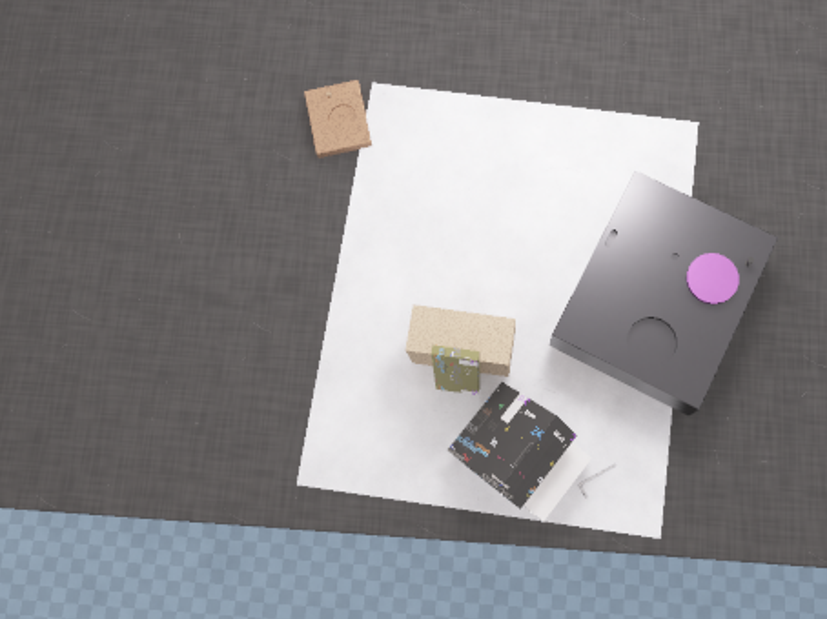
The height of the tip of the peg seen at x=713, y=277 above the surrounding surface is 7 mm.
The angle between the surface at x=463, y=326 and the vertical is 90°.
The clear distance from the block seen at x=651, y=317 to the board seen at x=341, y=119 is 263 mm.
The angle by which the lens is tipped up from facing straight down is 13°.
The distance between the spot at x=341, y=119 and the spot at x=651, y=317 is 389 mm.
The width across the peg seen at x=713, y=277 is 49 mm.
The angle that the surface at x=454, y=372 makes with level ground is 80°.
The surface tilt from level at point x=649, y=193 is 0°.
